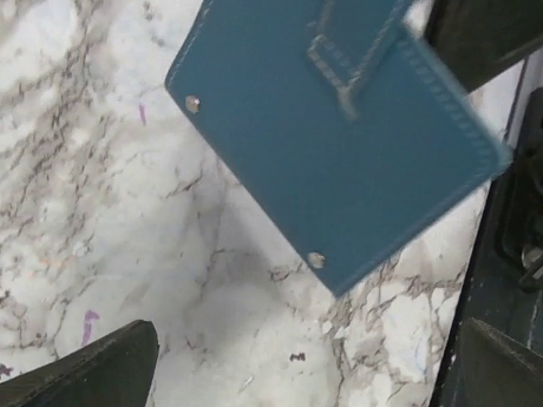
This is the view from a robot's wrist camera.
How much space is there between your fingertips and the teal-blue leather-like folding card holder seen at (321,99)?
2.7 inches from the fingertips.
